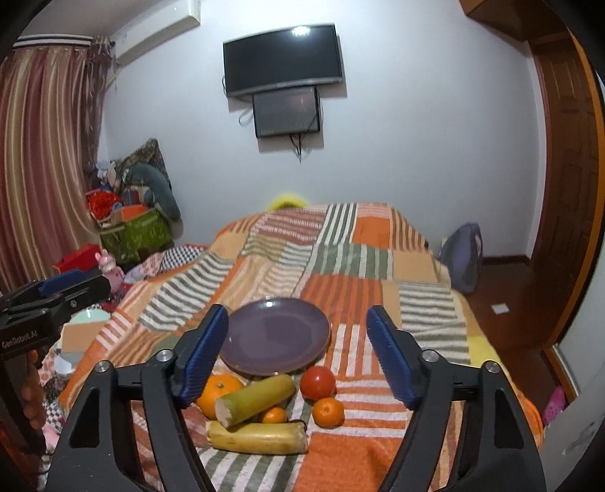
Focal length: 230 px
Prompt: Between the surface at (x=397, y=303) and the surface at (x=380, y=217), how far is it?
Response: Approx. 40.6 cm.

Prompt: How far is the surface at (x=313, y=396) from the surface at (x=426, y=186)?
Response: Approx. 148.3 cm.

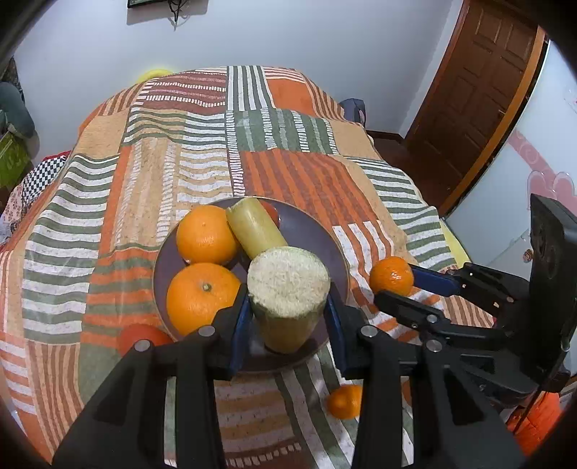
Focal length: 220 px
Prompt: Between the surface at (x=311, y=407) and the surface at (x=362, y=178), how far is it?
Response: Approx. 33.1 cm.

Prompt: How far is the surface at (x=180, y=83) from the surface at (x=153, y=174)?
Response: Approx. 28.7 cm.

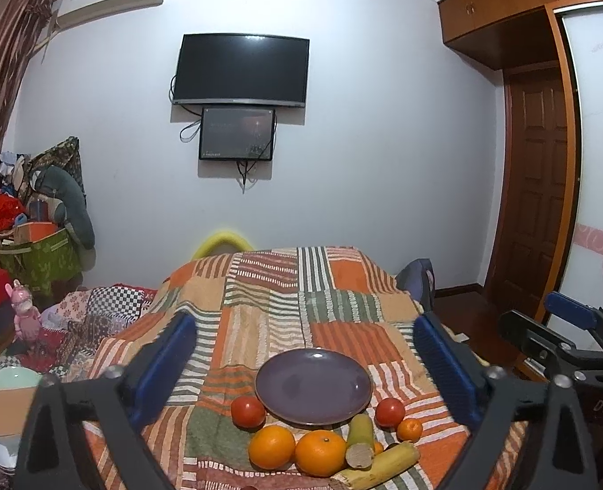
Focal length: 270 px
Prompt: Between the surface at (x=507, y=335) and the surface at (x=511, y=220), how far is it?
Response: Approx. 227.3 cm.

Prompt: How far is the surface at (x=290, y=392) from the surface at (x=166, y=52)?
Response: Approx. 171.3 cm.

